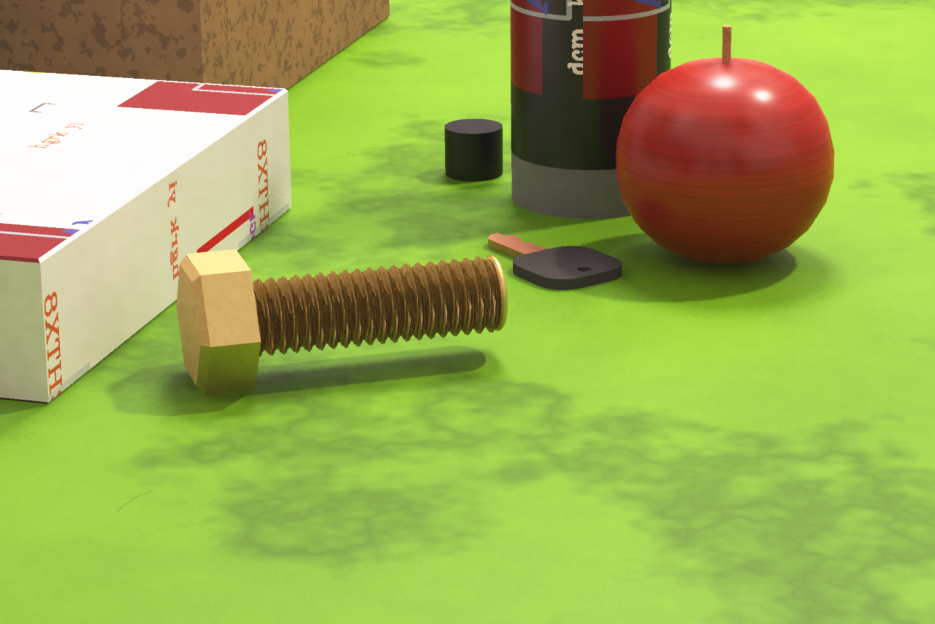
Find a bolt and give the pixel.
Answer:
(322, 310)

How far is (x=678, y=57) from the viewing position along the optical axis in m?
1.039

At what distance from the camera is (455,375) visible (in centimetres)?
72.3

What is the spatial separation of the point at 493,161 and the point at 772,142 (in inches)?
5.29

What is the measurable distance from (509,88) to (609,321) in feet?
0.825

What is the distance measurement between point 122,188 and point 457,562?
0.186 meters

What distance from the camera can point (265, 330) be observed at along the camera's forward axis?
2.338 feet

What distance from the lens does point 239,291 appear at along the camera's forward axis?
70.3 centimetres

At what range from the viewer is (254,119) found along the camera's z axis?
82.6 cm

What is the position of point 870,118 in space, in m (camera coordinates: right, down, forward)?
(0.134, -0.064, 0.955)

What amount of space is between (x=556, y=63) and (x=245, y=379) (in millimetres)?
174

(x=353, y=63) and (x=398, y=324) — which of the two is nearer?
(x=398, y=324)

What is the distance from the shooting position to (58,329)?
0.708 m

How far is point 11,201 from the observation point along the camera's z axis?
74.2 centimetres

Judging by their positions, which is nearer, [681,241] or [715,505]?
[715,505]

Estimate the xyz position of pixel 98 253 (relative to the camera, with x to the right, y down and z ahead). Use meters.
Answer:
(-0.093, -0.015, 0.728)

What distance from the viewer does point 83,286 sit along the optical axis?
28.36 inches

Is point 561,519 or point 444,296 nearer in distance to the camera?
point 561,519

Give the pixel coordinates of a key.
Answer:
[557,264]
